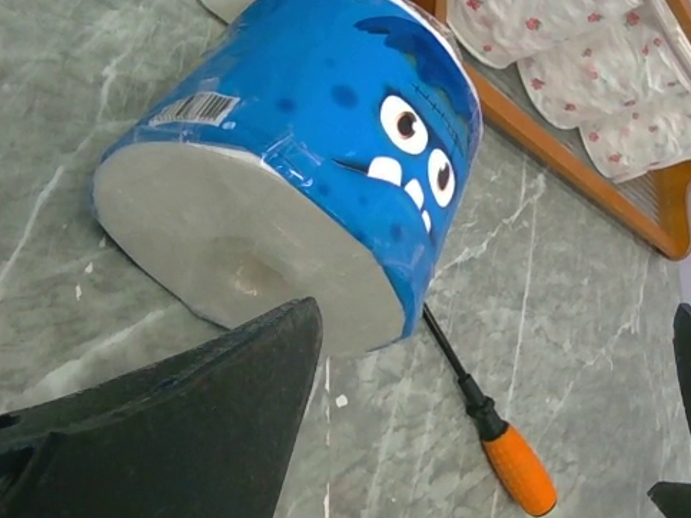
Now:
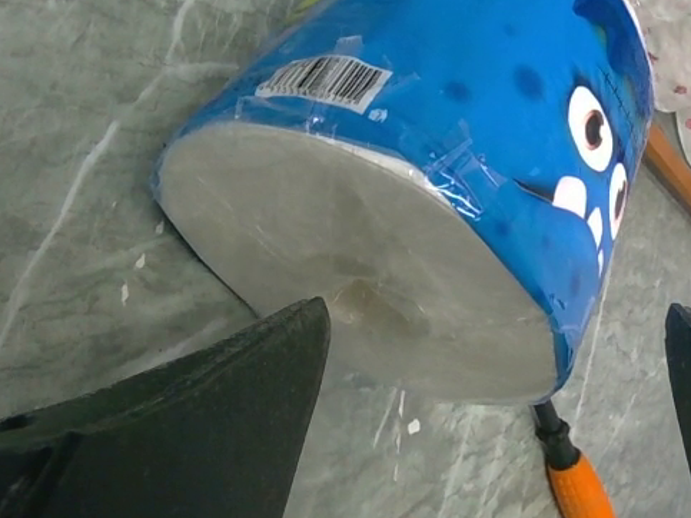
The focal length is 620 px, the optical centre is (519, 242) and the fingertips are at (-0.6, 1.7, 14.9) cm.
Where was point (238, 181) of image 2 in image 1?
[143, 186]
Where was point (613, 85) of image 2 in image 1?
[424, 93]
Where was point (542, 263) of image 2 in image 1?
[361, 214]
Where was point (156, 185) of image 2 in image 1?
[93, 205]
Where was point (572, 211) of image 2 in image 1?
[388, 180]
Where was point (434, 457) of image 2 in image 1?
[364, 427]
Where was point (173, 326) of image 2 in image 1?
[120, 316]
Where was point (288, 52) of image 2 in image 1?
[174, 96]
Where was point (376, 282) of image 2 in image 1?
[255, 249]
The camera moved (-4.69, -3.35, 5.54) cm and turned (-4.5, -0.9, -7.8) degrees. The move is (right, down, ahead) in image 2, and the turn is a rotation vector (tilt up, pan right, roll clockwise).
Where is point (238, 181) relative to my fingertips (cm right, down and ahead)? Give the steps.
Same point in image 1: (143, 186)
Lens distortion: small
Without the rotation = (143, 186) rotated by (4.5, 0.9, 7.8) degrees = (166, 87)
Parallax in y = 87 - 181 = -94 px
Pixels from centre = 87 - 242 = -155 px
Depth = (focal length * move down - pixels from centre * move ahead) / parallax = (620 * (-3.35) - (-155) * 5.54) / (-94) = (-2077 - (-858.7)) / (-94) = -1218.3 / (-94) = 13.0 cm
Right of the camera = (x - centre x) * depth / focal length = (238 - 519) * 13.0 / 620 = -5.9 cm
Down from the camera = (y - centre y) * depth / focal length = (181 - 242) * 13.0 / 620 = -1.3 cm
Offset = (right, down, depth) - fingertips = (-5.9, -1.3, 13.0) - (-0.6, 1.7, 14.9) = (-5.3, -3.0, -1.9) cm
Between the fingers? no
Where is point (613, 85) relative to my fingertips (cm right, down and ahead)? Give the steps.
Same point in image 1: (424, 93)
Lens distortion: small
Without the rotation = (424, 93) rotated by (4.5, 0.9, 7.8) degrees = (457, 30)
Parallax in x = 457 - 613 = -156 px
Pixels from centre = 457 - 519 = -62 px
Depth = (focal length * move right - pixels from centre * move ahead) / parallax = (620 * (-4.69) - (-62) * 5.54) / (-156) = (-2907.8 - (-343.48)) / (-156) = -2564.32 / (-156) = 16.4 cm
Right of the camera = (x - centre x) * depth / focal length = (613 - 519) * 16.4 / 620 = 2.5 cm
Down from the camera = (y - centre y) * depth / focal length = (85 - 242) * 16.4 / 620 = -4.2 cm
Offset = (right, down, depth) - fingertips = (2.5, -4.2, 16.4) - (-0.6, 1.7, 14.9) = (3.1, -5.9, 1.5) cm
Between the fingers? no
